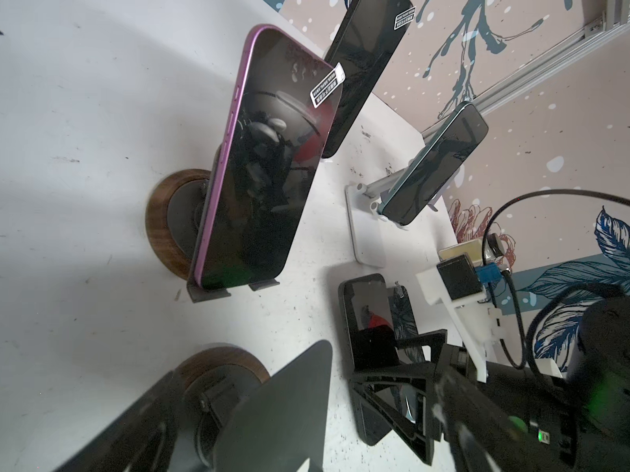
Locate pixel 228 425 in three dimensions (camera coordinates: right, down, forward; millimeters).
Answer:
(-30, 61, 92)

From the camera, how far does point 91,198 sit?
16.8 cm

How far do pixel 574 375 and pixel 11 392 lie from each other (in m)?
0.315

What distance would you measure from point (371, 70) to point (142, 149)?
209 mm

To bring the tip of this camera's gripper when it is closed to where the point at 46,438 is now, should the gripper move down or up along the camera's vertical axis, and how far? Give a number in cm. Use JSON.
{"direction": "down", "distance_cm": 4.3}

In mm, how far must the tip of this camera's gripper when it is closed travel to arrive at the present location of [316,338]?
172

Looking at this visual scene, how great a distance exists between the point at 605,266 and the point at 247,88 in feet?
2.457

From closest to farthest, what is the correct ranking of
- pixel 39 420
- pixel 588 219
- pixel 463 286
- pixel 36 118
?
pixel 39 420 < pixel 36 118 < pixel 463 286 < pixel 588 219

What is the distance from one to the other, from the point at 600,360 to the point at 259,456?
0.620 ft

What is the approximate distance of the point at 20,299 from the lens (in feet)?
0.439

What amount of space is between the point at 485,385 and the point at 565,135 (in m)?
0.668

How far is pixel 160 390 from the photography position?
0.082 meters

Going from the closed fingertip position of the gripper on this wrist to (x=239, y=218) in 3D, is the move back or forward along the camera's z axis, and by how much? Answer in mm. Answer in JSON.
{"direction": "forward", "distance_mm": 65}

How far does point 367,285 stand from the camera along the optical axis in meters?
0.291

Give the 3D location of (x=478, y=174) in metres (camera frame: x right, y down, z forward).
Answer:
(0.448, -0.159, 0.735)

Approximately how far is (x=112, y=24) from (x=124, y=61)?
0.110 ft

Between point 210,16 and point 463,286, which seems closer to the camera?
point 463,286

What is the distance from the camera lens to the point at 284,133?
0.156 meters

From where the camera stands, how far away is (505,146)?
694 millimetres

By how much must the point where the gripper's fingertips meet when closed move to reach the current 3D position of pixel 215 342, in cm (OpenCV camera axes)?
(-7.1, 2.5, 9.8)

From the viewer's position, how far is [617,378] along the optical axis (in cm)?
14.8

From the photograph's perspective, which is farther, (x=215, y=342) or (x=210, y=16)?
(x=210, y=16)

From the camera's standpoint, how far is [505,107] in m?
0.705

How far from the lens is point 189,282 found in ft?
0.551

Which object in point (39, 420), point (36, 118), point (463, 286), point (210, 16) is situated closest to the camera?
point (39, 420)

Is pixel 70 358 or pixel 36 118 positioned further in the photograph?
pixel 36 118

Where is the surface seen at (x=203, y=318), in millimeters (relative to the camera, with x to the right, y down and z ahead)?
(-82, 56, 194)
